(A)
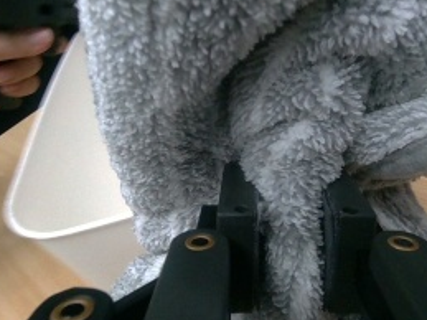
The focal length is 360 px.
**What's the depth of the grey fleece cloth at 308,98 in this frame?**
Around 80mm.

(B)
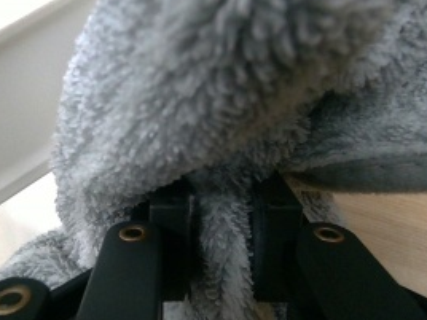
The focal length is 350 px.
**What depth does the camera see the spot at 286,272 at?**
Around 76mm.

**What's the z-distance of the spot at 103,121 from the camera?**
Around 74mm.

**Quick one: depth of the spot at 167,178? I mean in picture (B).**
Around 79mm.

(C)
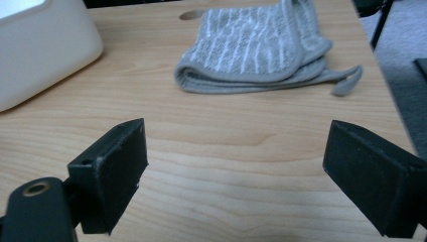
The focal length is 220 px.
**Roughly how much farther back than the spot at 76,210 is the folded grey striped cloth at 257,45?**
Around 161mm.

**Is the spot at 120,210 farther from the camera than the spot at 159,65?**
No.

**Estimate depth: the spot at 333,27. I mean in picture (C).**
Around 274mm.

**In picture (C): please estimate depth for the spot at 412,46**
Around 1245mm.

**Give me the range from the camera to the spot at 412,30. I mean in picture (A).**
Around 72mm.

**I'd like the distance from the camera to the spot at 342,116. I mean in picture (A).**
Around 80mm.

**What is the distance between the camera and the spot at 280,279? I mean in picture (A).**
Around 80mm.

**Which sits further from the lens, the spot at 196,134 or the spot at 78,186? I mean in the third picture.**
The spot at 196,134.

